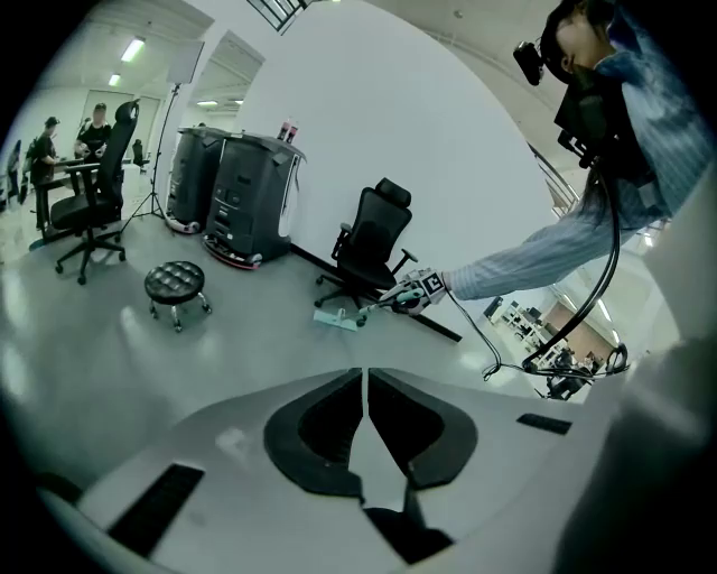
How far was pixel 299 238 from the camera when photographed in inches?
72.58

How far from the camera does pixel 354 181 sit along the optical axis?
1.490 metres

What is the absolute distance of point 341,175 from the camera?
1480 mm

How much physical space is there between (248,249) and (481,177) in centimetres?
217.8

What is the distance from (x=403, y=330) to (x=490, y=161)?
188.0cm

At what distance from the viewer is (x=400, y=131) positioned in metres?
1.210

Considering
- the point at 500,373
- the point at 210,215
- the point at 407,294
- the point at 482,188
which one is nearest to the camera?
the point at 407,294

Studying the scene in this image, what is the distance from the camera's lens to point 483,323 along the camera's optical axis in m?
3.414

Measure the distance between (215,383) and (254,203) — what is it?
3.898ft

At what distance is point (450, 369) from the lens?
1471mm

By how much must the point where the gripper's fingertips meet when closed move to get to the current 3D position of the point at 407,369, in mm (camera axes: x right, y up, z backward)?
(352, -605, -1128)

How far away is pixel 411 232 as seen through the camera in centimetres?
159.4

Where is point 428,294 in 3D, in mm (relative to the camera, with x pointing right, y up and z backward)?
(169, -20, -412)

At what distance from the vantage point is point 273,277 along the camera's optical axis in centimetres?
139.9

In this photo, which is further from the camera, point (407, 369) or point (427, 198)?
point (427, 198)

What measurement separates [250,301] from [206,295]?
0.989 ft

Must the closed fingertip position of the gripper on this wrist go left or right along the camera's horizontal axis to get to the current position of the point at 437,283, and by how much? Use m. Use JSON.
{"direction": "right", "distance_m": 0.186}

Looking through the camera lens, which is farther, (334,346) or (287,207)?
(287,207)

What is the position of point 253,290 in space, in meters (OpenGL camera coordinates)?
(-0.815, -0.034, -1.153)

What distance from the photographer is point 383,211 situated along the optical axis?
1451 mm

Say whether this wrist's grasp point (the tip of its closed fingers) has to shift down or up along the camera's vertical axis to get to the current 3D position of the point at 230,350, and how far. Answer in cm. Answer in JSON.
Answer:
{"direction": "down", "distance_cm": 28.2}

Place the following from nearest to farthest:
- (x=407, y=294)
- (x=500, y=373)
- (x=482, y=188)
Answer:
(x=407, y=294), (x=482, y=188), (x=500, y=373)

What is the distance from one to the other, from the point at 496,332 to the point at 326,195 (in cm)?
459.5

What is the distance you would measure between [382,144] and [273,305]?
66.38 inches

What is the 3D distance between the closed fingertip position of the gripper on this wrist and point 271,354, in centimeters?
94.7

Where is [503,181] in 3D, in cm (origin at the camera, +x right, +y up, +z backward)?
(136.7, 101.8, -118.6)

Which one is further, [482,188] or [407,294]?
[482,188]
